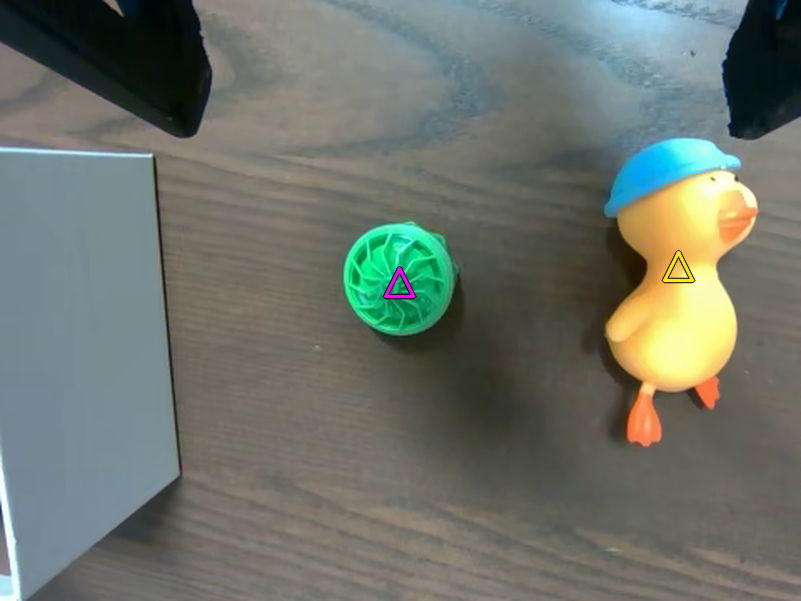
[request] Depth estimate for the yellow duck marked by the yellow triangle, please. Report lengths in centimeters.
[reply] 21.5 centimeters.
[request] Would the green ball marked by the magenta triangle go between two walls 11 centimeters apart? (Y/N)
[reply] Y.
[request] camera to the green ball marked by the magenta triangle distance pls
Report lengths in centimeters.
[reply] 24.3 centimeters.
